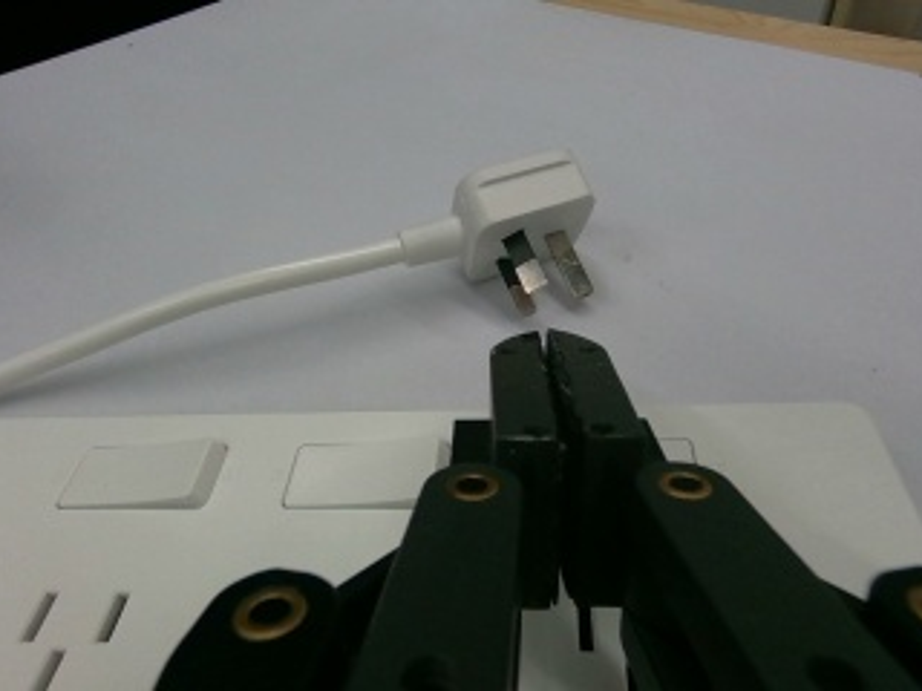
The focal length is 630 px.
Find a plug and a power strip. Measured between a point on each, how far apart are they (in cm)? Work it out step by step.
Plug: at (522, 208), depth ~ 16.0 cm
Power strip: at (76, 536), depth ~ 10.9 cm
Offset in the image plane ~ 10.6 cm
Depth offset = 16.0 - 10.9 = 5.1 cm
Straight-line distance = sqrt(offset in the image plane**2 + depth offset**2) = sqrt(10.6**2 + 5.1**2) = 11.8 cm
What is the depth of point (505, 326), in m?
0.174
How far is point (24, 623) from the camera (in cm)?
9.9
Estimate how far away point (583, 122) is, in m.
0.254
